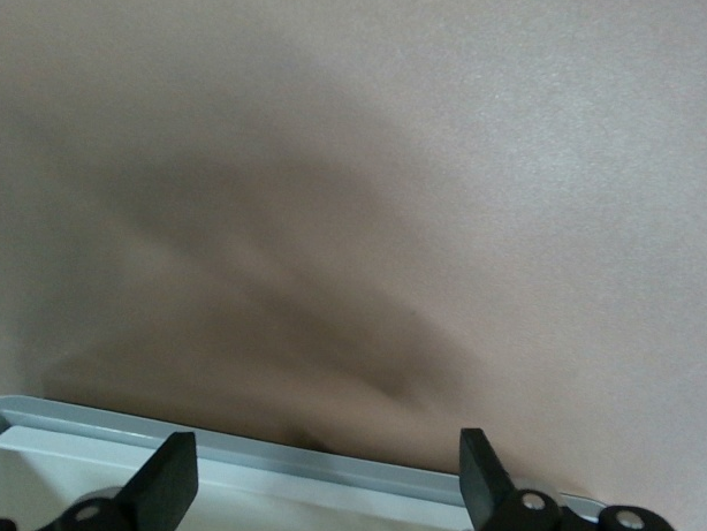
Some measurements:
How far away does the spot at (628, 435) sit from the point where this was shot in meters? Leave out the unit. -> 0.180
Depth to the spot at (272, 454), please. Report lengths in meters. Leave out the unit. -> 0.181
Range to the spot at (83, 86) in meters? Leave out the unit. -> 0.159
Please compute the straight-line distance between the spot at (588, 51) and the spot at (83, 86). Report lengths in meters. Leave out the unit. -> 0.172
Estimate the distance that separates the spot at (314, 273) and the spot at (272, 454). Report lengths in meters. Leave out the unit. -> 0.077
